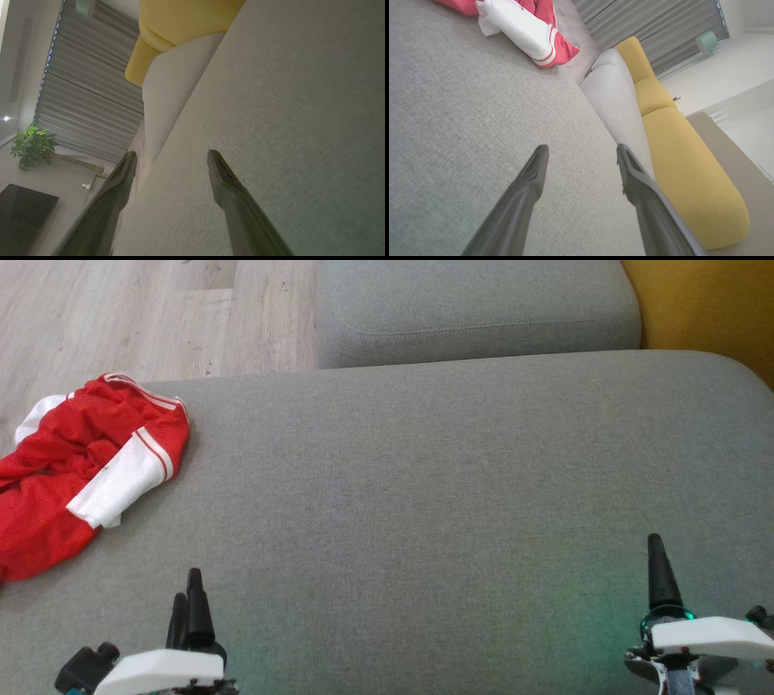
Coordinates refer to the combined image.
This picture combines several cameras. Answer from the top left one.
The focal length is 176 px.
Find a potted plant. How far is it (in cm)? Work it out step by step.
Position in the image: (32, 145)
Endpoints: (24, 131), (44, 163)
Apparent size = sqrt((44 - 24)^2 + (163 - 131)^2) = 38 px
Physical size: about 66.0 cm
Distance from the camera = focal length * physical size / apparent size = 176 * 66.0 / 38 = 305.7 cm
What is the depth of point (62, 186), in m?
2.970
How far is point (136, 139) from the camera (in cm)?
364.0
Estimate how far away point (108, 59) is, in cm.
337.1
